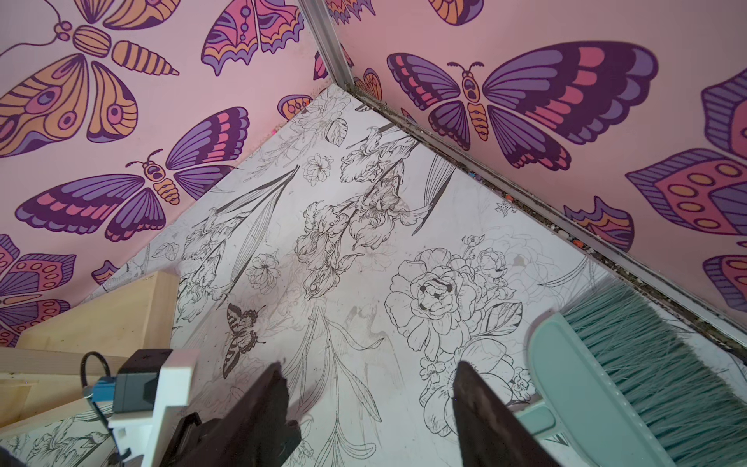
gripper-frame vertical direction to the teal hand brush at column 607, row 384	down
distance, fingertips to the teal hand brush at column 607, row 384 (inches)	9
